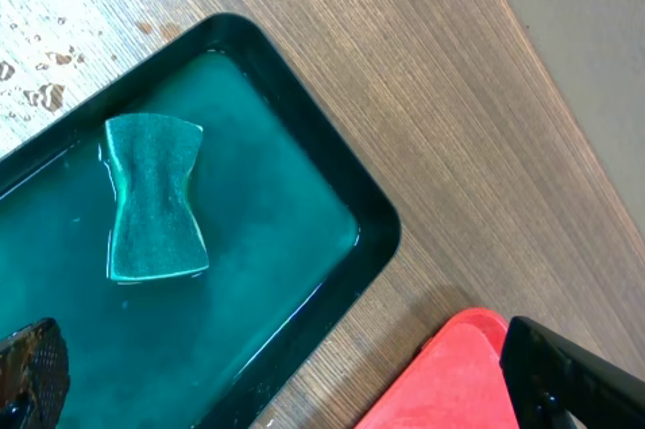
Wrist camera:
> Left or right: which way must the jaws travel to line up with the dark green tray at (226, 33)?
left
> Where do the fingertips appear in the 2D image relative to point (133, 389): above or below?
above
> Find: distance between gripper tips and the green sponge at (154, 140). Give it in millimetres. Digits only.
171
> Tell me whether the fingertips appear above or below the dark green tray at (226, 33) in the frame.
below
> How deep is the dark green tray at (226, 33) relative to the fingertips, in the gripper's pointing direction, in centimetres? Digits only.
21.6
